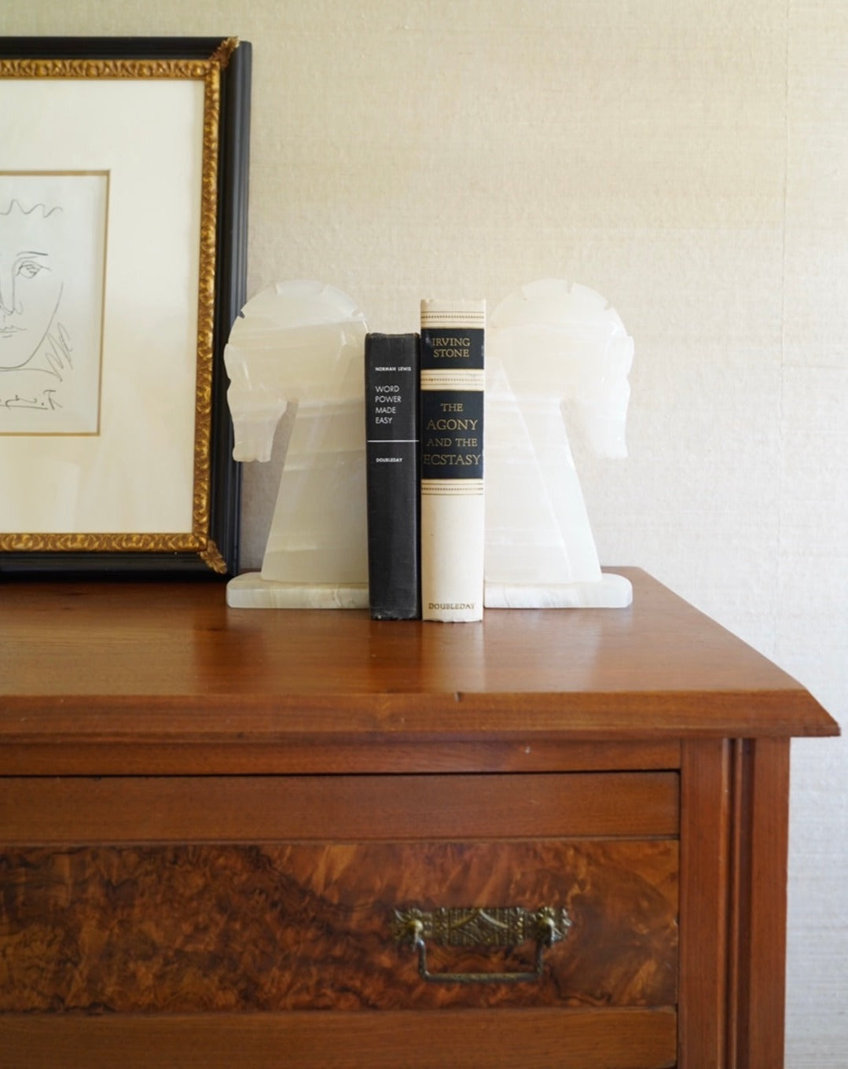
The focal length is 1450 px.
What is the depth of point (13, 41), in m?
1.169
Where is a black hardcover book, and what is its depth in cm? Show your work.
Position in the image: (393, 475)
Endpoints: (390, 336), (394, 618)
Apparent size = √((394 − 390)² + (618 − 336)²) = 282 px
Real size ≈ 19.4 cm
Distance = focal length × real size / apparent size = 1450 × 19.4 / 282 = 99.8 cm
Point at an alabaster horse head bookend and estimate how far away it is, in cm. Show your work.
Position in the image: (536, 449)
Endpoints: (542, 606), (558, 279)
Apparent size = √((558 − 542)² + (606 − 279)²) = 327 px
Real size ≈ 23.7 cm
Distance = focal length × real size / apparent size = 1450 × 23.7 / 327 = 105.1 cm
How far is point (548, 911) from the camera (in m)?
0.846
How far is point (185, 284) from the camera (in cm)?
117.0
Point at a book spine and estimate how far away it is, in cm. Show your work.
Position in the image: (453, 457)
Endpoints: (453, 303), (453, 621)
Apparent size = 621 − 303 = 318 px
Real size ≈ 21.7 cm
Distance = focal length × real size / apparent size = 1450 × 21.7 / 318 = 98.9 cm
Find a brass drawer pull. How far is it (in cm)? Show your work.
Position in the image: (480, 935)
Endpoints: (394, 938), (566, 933)
Apparent size = √((566 − 394)² + (938 − 933)²) = 172 px
Real size ≈ 10.0 cm
Distance = focal length × real size / apparent size = 1450 × 10.0 / 172 = 84.3 cm
